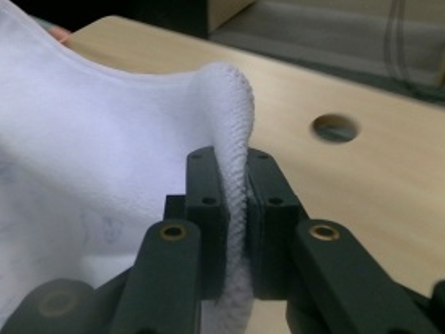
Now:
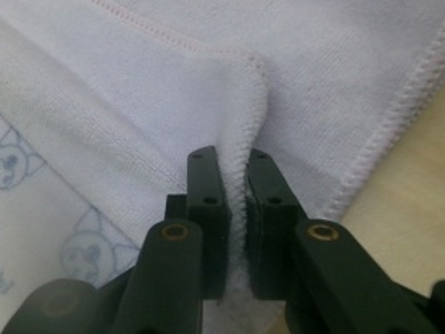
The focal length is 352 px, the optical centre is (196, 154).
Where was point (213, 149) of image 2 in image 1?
moved
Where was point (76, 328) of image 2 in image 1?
on the gripper
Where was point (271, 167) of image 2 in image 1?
on the gripper
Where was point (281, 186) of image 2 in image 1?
on the gripper
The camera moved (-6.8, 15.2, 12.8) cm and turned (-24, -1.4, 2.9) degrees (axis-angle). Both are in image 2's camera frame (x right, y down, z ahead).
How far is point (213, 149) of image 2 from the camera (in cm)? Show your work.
Match in image 1: it moved, so can't triangulate
Estimated depth: about 10.9 cm
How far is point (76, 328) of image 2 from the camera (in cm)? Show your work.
Match in image 1: it moves with the camera, so can't triangulate
Estimated depth: about 5.0 cm
